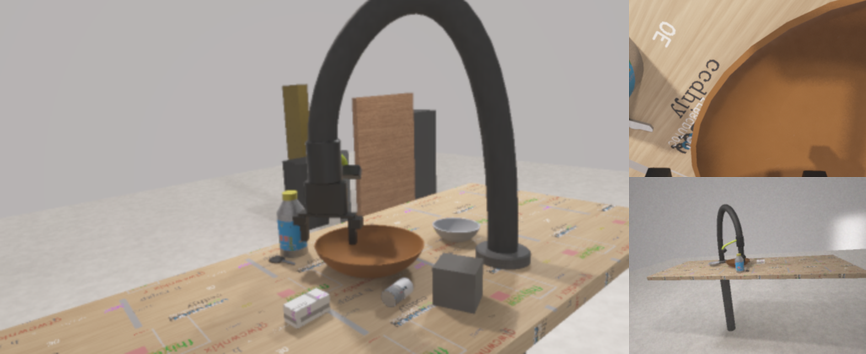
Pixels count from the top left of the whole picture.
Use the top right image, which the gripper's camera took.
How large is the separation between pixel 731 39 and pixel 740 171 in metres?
0.099

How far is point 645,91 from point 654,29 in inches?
1.89

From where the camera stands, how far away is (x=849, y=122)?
0.175 metres

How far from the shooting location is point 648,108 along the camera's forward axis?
171mm

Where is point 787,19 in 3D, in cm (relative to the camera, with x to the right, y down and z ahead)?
(2.4, -4.1, 13.8)

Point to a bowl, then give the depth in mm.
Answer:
[821, 116], 172 mm

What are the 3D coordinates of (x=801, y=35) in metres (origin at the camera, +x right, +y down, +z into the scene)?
(0.027, -0.027, 0.119)

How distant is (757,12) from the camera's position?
0.444 feet

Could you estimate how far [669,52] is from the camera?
0.483 feet

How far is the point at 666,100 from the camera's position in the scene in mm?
167

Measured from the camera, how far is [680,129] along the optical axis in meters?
0.182

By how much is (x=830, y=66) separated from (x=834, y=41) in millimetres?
20

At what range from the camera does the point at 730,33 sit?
0.141 metres

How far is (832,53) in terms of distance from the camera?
144 millimetres
